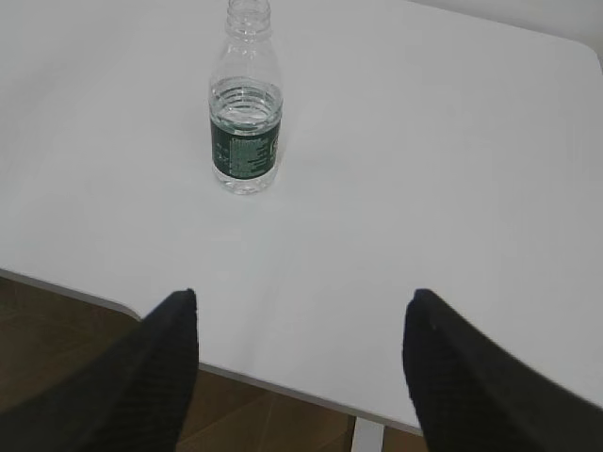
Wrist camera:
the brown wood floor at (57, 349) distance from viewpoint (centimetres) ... 103.0
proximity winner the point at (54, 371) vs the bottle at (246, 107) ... bottle at (246, 107)
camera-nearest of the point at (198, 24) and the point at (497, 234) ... point at (497, 234)
